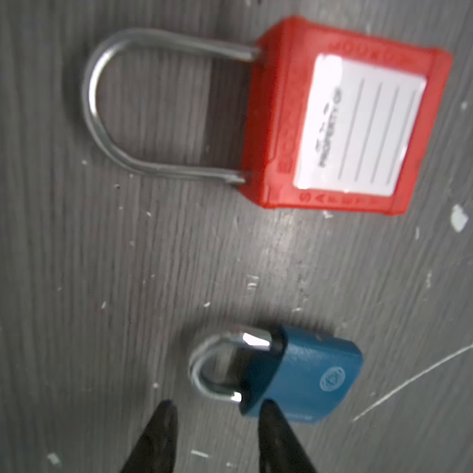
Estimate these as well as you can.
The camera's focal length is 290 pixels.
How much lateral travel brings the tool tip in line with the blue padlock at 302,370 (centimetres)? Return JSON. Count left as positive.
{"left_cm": -3.1}

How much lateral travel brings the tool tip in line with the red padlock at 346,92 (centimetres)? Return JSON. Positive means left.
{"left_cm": -3.1}

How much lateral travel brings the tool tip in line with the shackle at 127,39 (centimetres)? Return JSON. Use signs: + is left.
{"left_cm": 1.9}

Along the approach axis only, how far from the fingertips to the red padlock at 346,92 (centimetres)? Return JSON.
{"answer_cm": 1.4}

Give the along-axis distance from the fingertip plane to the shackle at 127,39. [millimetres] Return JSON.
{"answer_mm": 19}

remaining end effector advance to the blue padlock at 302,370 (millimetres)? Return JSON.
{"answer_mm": 13}

